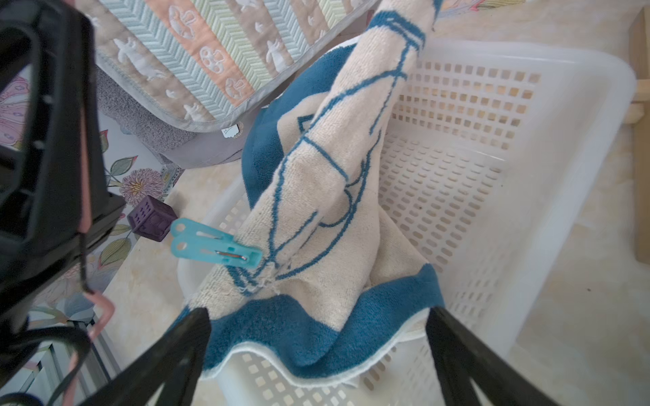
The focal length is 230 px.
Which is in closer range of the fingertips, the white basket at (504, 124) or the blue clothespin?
the blue clothespin
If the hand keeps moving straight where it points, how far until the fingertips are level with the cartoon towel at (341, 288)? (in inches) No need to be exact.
3 inches
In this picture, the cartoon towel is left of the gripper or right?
right
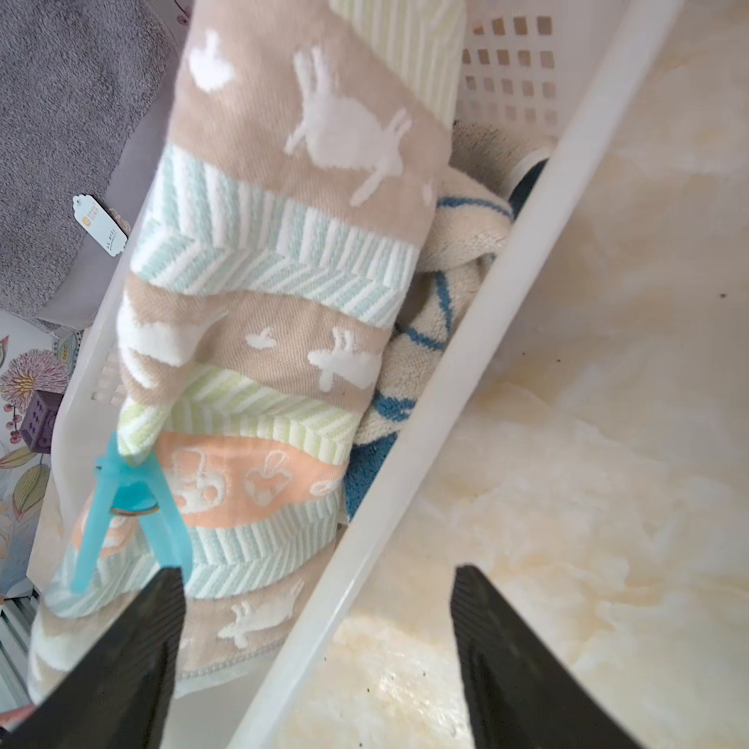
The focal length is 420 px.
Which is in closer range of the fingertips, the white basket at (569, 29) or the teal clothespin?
the teal clothespin
